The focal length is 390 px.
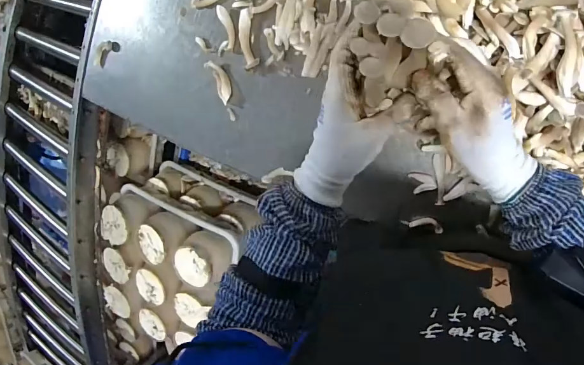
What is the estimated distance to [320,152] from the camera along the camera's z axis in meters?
0.379

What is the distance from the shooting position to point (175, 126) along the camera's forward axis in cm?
75.4

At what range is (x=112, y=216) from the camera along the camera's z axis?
1.016 metres

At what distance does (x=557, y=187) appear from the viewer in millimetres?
295

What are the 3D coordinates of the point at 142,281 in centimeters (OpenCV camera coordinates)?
(-43.1, 27.8, 101.7)

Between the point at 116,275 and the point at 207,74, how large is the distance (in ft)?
2.349

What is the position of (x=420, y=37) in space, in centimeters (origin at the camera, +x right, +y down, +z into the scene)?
(9.2, -10.7, 26.0)

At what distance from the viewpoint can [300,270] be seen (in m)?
0.406

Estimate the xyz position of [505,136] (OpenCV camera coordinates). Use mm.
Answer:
(183, -37, 298)

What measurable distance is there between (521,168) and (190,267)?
2.699 ft

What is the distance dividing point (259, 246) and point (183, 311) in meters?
0.677

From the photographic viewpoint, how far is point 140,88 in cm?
76.7

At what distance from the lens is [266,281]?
1.357 ft

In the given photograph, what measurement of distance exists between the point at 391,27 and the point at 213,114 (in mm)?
497

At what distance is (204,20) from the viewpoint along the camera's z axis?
67.0 cm

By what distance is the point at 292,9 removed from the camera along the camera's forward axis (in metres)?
0.590

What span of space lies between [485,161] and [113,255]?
1.071 meters

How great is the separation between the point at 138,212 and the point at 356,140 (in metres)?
0.850
